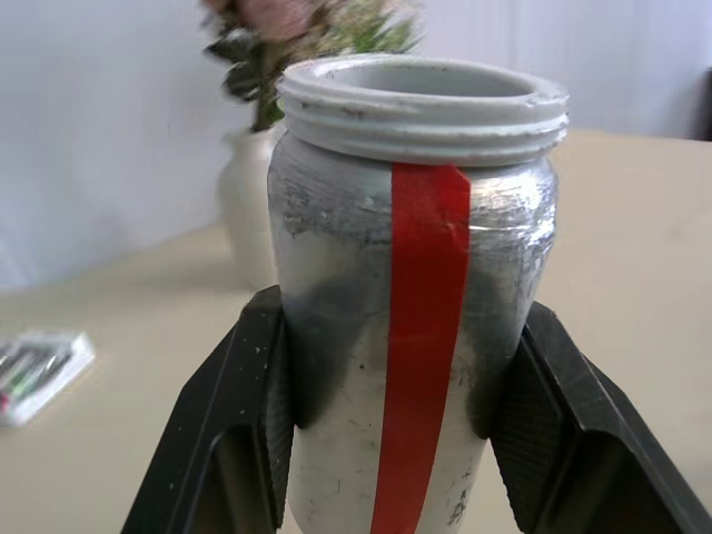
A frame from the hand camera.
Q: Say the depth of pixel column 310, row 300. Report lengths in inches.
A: 2.6 in
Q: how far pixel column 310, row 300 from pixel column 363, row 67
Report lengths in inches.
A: 1.8 in
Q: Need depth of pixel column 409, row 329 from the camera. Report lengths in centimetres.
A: 6.2 cm
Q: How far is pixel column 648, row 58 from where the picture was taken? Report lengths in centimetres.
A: 84.4 cm
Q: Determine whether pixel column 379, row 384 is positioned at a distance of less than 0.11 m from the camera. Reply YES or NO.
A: YES
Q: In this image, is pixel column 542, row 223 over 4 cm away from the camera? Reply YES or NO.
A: YES
